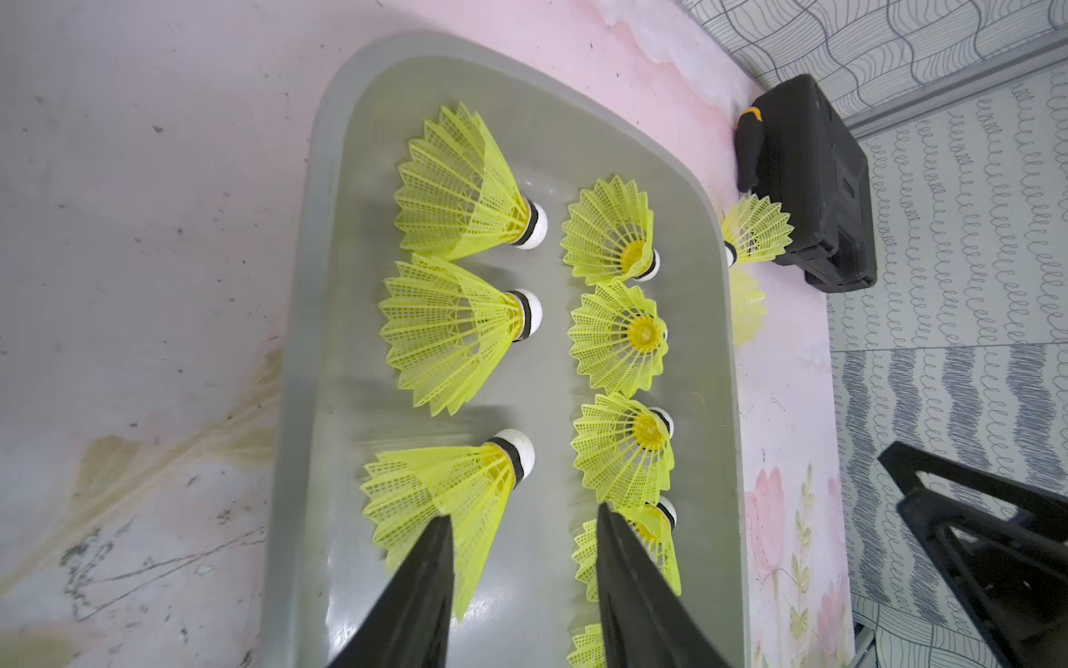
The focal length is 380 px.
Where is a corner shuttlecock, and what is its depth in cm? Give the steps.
Location: (424, 483)
Opposite edges: (365, 467), (497, 529)
Apparent size = √((497 − 365)² + (529 − 467)²) = 146 px
Real size ≈ 6.5 cm
Depth = focal length × real size ÷ apparent size = 380 × 6.5 ÷ 146 = 16.9 cm
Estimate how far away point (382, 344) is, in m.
0.18
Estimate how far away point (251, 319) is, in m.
0.15
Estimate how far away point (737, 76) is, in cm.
44.8
